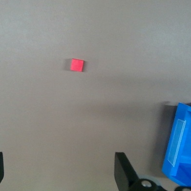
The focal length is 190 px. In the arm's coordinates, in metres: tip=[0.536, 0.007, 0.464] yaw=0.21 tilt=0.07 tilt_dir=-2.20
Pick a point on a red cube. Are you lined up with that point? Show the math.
Red cube: pixel (77, 64)
Where the gripper would land: (75, 93)
Offset right in the image ~ 0.008 m
Offset up in the image ~ 0.092 m
Image right, in the arm's axes = (cos(yaw), sin(yaw)) = (cos(0.21), sin(0.21)) = (0.978, 0.208)
Image up, in the arm's axes = (-sin(yaw), cos(yaw)) = (-0.208, 0.978)
Move = offset right * image right + offset up * image up = 0.008 * (0.978, 0.208) + 0.092 * (-0.208, 0.978) = (-0.011, 0.092) m
Target = tip + move = (0.536, 0.007) + (-0.011, 0.092) = (0.525, 0.099) m
Length of the move = sqrt((-0.011)**2 + 0.092**2) = 0.093 m
Lined up (within 0.02 m)? 0.093 >= 0.02, so no
